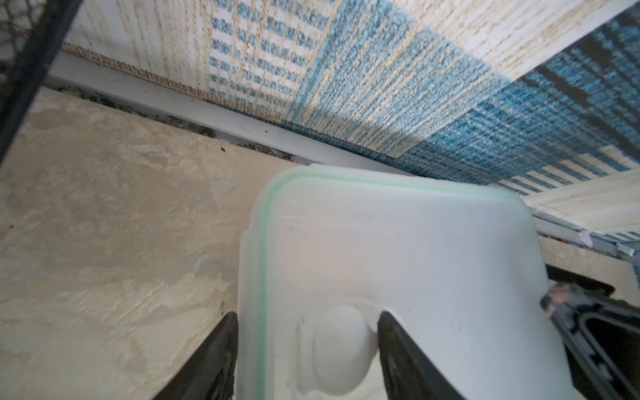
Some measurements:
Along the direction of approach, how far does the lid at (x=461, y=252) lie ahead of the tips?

About 4.4 centimeters.

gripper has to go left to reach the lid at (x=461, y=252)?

No.

